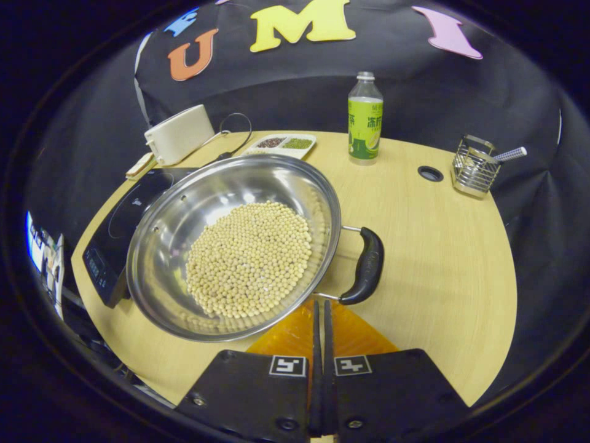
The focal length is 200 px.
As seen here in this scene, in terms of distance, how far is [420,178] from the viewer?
31.1cm

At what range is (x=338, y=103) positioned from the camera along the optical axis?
511mm

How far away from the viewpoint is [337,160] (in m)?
0.390

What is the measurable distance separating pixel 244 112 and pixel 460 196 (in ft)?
2.494

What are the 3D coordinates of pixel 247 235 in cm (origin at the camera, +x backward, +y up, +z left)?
(-25.2, -2.1, 6.2)

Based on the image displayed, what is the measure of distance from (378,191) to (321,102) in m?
0.451

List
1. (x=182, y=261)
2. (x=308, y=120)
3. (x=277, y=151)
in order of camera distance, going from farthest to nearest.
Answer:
(x=308, y=120)
(x=277, y=151)
(x=182, y=261)

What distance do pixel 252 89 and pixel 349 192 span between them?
60.3 cm

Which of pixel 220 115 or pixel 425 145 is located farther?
pixel 220 115

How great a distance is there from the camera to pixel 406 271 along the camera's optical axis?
0.650ft

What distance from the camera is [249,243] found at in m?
0.244

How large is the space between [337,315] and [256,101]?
0.766 m

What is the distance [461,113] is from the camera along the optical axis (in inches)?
13.14

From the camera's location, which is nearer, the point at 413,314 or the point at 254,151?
the point at 413,314

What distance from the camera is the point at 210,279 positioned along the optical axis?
0.709ft

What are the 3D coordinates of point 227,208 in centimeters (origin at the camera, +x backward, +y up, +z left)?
(-29.0, 2.2, 10.3)

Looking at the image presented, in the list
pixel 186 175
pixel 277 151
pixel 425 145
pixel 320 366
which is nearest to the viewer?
pixel 320 366

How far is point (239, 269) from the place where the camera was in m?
0.222

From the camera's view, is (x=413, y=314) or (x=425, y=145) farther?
(x=425, y=145)

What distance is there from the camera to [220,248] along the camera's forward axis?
24.5 centimetres

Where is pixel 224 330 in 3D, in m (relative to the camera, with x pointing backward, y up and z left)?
(-0.147, -0.111, 0.068)

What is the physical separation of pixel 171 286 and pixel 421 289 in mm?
304

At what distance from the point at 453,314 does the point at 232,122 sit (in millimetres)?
913
